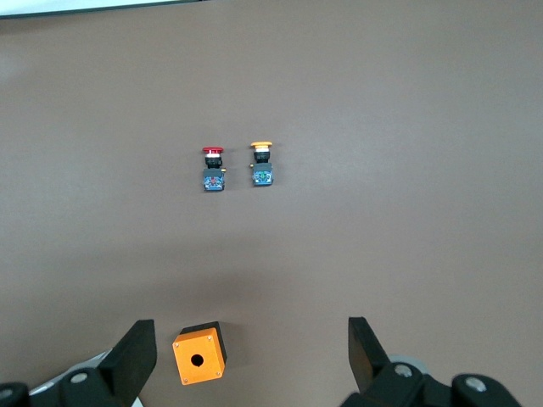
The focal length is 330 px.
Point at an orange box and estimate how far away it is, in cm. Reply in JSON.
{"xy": [198, 347], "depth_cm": 55.8}
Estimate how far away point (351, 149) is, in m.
0.603
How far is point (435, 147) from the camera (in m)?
0.600
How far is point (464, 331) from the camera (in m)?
0.613
